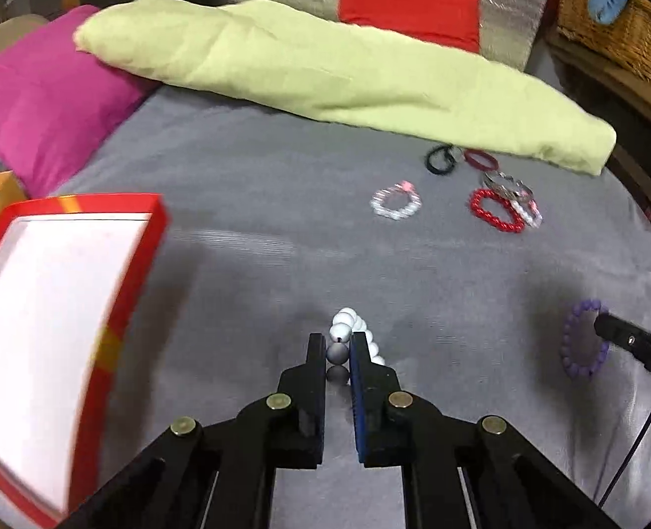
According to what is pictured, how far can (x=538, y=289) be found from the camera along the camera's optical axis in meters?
0.225

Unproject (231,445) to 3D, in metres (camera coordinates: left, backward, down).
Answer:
(0.023, -0.064, 0.045)

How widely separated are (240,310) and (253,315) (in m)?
0.010

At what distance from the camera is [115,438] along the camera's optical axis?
13.6cm

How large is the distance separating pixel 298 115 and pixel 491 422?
0.405m

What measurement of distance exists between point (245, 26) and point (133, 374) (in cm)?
41.2

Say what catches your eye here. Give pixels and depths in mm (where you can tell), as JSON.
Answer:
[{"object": "black ring", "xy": [440, 159]}, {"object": "magenta cushion", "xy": [39, 101]}, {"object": "white bead bracelet", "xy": [351, 328]}, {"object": "pink-clear bracelet", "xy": [395, 203]}, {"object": "long lime-green pillow", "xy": [333, 76], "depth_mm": 326}, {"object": "wicker basket", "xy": [627, 36]}]

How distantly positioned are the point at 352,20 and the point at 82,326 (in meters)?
0.906

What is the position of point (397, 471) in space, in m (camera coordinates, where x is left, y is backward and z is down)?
(-0.040, -0.143, 0.119)

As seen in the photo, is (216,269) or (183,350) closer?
(183,350)

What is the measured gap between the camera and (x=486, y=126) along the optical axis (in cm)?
36.2

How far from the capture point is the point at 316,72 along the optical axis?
1.057 feet

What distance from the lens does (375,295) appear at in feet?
0.710

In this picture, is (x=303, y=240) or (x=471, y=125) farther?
(x=471, y=125)

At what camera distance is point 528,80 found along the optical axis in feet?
1.199

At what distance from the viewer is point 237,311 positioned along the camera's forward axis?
0.202 metres

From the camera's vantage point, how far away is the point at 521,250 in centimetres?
25.3

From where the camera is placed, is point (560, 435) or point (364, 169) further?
point (364, 169)
